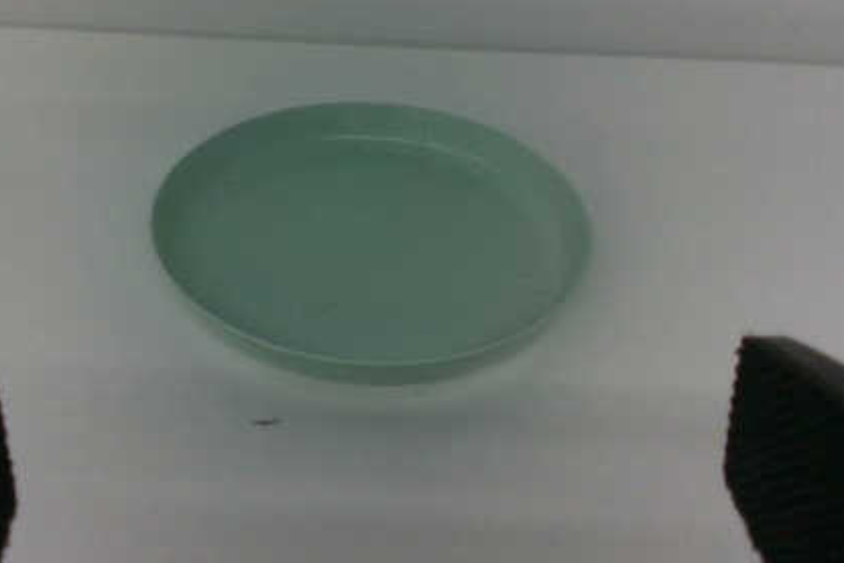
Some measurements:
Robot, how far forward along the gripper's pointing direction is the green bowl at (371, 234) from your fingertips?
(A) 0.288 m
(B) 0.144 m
A
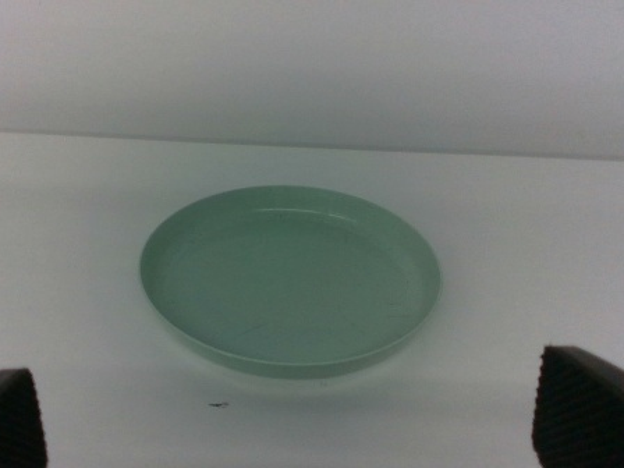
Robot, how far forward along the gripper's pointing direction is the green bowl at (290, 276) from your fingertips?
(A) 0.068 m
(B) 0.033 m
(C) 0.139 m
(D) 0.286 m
D
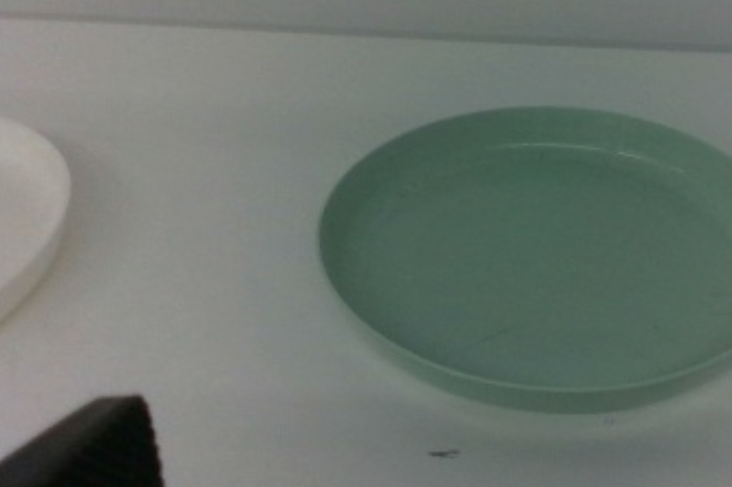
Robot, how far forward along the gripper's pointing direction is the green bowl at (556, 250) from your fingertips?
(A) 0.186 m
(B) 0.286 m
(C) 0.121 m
B
